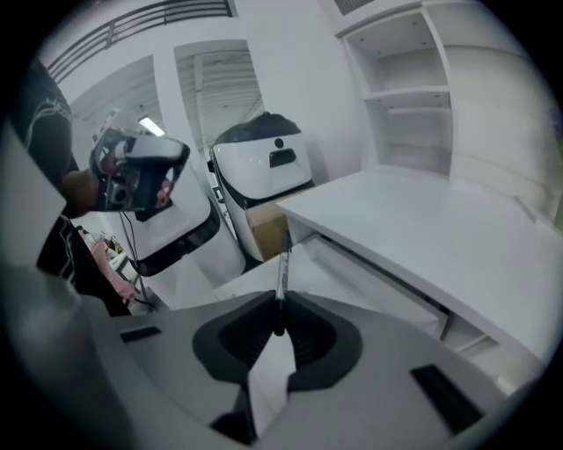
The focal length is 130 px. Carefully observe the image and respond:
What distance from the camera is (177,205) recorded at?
0.502 m

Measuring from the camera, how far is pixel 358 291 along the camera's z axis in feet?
0.864

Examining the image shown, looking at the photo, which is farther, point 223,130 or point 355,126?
point 223,130

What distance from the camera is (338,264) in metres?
0.300

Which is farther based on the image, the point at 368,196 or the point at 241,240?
the point at 241,240

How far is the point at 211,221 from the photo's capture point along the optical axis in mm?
636

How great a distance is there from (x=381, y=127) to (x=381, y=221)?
0.486 metres

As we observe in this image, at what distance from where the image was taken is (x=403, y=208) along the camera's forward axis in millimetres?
174

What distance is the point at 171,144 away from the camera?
0.353ft

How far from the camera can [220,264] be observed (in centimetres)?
68.0

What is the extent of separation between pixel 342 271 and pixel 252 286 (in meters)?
0.221

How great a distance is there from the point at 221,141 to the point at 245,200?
1.091 feet

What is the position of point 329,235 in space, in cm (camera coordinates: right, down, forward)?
(6.5, 1.5, 17.8)

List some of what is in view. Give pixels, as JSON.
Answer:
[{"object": "pen", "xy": [282, 263]}]

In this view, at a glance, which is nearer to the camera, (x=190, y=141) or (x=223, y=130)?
(x=190, y=141)

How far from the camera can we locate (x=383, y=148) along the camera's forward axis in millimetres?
413

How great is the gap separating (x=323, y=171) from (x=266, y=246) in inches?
29.09

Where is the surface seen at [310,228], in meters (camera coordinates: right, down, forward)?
(0.077, 0.007, 0.361)
